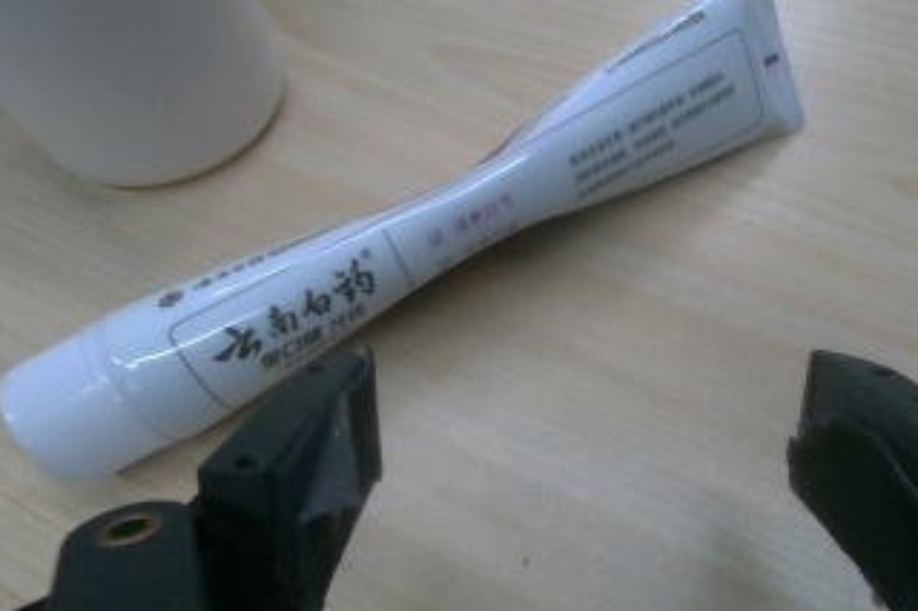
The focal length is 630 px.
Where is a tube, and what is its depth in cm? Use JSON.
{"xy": [689, 96], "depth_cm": 15.0}
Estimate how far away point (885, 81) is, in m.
0.189
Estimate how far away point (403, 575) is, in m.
0.121
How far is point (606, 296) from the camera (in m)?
0.152
